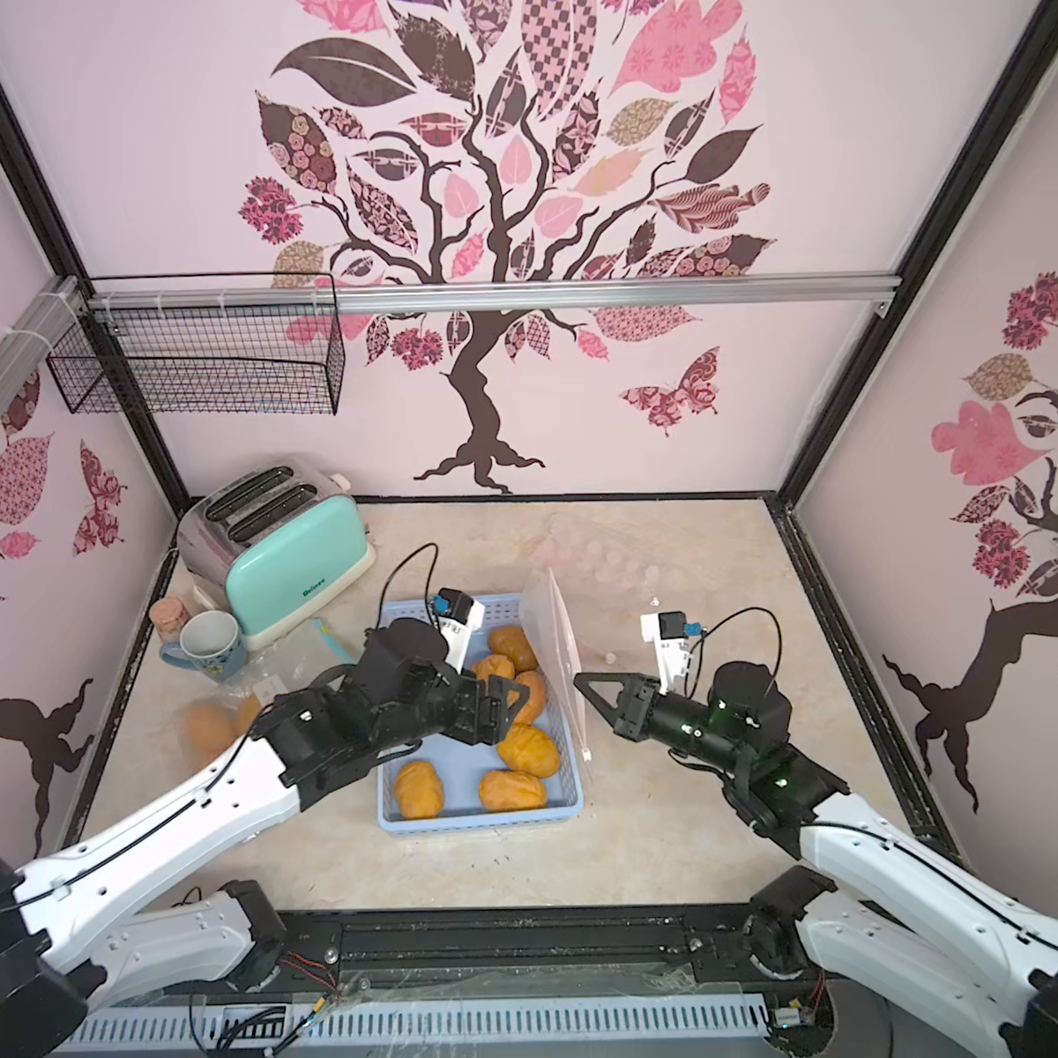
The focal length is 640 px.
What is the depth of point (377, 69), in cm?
74.4
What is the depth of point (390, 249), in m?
0.911
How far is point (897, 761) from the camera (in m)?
0.940
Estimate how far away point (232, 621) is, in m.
0.943
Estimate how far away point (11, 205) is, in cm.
81.0
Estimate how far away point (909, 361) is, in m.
0.966
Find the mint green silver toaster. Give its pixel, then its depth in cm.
(272, 542), 92.6 cm
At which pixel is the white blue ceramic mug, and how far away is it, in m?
(210, 644), 0.973 m
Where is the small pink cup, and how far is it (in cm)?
(168, 614), 93.2 cm
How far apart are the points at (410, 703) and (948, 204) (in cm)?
95.1
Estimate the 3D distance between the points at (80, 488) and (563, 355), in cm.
79.0
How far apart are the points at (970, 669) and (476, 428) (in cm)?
81.7
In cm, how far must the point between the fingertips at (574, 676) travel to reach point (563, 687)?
1.8
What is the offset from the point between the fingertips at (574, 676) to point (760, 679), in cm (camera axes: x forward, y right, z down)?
-14.5, 15.3, -2.4
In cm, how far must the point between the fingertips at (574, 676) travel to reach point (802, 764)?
24.9
